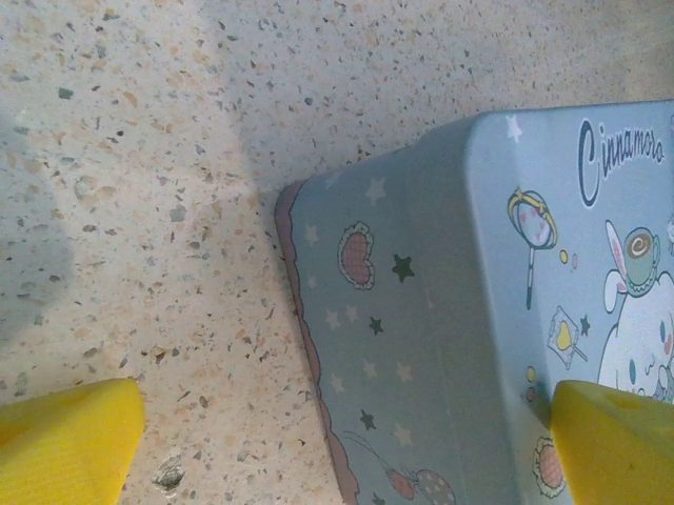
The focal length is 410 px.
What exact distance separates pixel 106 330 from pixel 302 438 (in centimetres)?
7.2

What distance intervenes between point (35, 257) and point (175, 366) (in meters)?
0.044

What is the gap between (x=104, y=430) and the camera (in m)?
0.081

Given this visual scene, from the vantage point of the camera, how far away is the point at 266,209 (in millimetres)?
133

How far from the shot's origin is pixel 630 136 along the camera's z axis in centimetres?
12.8

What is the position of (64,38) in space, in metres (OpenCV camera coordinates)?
(-0.067, -0.053, 0.100)

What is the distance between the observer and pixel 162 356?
11.1 centimetres

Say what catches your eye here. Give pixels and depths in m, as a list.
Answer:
- table (158, 158): 0.113 m

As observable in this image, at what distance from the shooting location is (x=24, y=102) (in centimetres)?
9.5

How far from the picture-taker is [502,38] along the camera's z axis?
233 mm

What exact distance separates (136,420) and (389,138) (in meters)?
0.134

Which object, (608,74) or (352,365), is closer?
(352,365)

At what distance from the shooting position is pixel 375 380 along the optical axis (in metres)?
0.114

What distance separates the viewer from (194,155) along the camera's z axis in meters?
0.119

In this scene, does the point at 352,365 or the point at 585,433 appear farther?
the point at 352,365

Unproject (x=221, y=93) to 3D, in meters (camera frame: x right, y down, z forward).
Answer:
(-0.035, -0.049, 0.125)

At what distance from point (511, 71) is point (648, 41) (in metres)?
0.302

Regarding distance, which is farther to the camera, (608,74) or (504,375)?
(608,74)
